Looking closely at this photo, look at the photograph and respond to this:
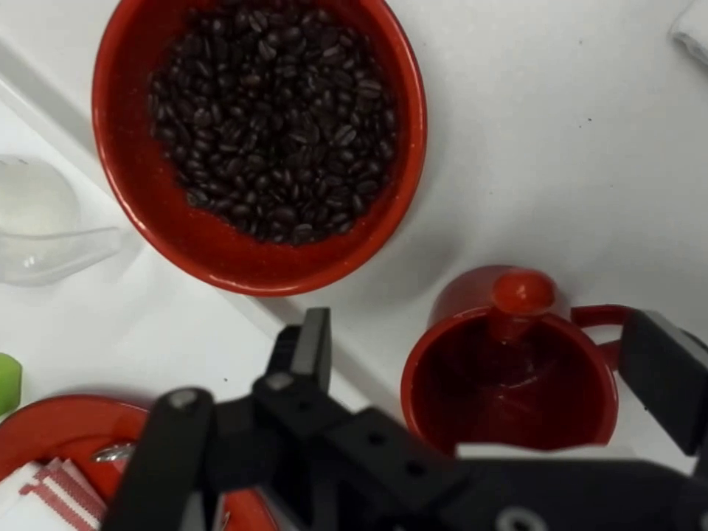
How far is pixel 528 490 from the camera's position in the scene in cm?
8.7

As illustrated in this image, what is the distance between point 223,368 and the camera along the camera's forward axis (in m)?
0.352

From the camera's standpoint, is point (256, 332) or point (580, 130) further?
point (256, 332)

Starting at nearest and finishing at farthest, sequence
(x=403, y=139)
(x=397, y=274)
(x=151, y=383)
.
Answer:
(x=403, y=139), (x=397, y=274), (x=151, y=383)

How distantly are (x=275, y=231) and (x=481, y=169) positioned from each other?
11.5 cm

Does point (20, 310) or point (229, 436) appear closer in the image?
point (229, 436)

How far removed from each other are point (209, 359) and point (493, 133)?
8.76 inches

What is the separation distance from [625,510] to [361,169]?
208 mm

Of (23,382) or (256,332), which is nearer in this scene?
(256,332)

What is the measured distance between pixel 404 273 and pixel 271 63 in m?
0.132

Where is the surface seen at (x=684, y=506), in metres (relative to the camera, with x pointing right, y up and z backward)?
(0.046, -0.034, -0.075)

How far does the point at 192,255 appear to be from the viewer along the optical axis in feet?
0.937

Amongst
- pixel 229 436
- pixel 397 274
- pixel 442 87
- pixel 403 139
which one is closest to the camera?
pixel 229 436

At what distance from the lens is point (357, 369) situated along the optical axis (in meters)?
0.325

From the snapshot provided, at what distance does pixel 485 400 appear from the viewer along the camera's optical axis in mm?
299

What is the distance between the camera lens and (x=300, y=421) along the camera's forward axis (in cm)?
10.3

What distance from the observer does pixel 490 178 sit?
0.282 m

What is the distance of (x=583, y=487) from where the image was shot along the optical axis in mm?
89

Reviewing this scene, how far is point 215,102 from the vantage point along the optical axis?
27.9cm

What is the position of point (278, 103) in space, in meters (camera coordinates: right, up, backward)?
(-0.039, 0.085, -0.285)

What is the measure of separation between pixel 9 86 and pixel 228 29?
13.4 cm

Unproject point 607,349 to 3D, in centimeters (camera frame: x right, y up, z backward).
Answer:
(10.8, -3.6, -22.8)

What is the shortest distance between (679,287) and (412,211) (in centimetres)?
14.4
